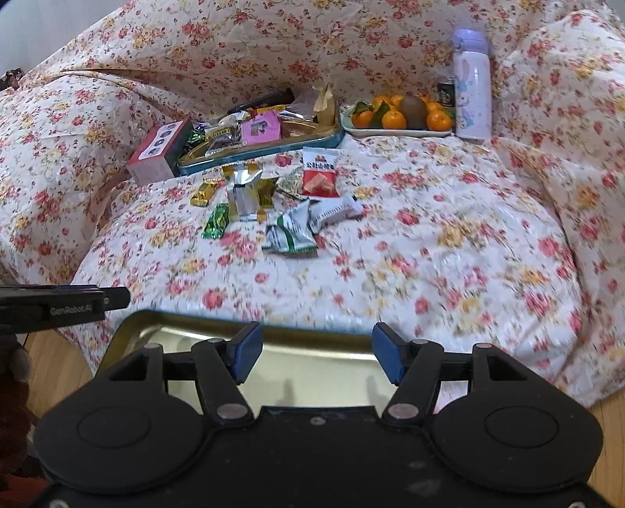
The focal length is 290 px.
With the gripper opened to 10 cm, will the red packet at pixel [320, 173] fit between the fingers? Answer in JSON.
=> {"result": true}
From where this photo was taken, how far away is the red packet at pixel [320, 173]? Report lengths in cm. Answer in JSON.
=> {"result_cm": 36.5}
